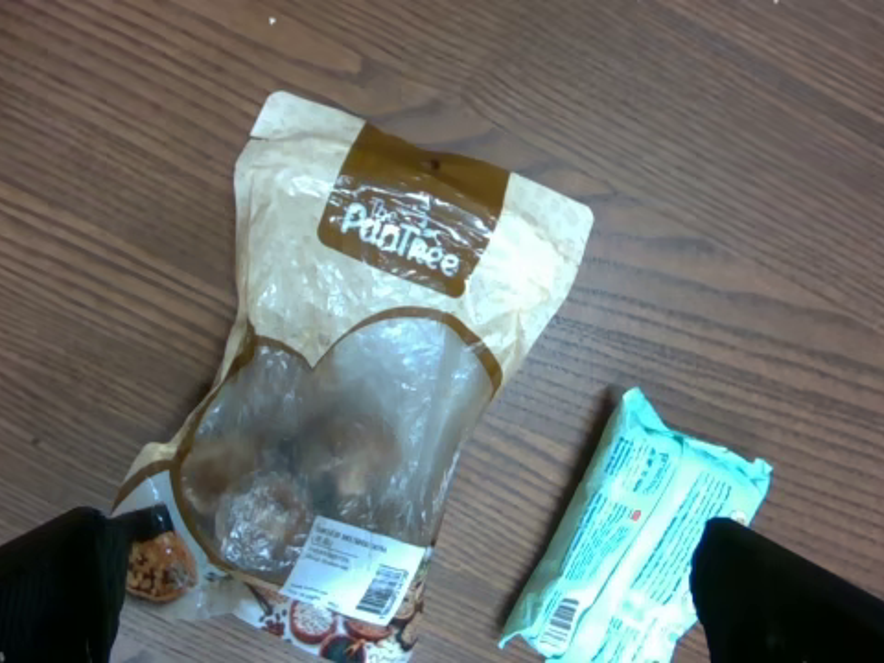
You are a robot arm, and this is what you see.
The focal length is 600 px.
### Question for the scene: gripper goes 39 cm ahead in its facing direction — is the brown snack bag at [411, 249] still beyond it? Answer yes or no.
No.

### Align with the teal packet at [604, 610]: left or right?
right

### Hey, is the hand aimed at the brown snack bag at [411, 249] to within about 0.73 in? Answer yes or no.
Yes.

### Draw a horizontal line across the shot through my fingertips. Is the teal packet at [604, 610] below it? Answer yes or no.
Yes.

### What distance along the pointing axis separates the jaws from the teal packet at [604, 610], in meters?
0.111

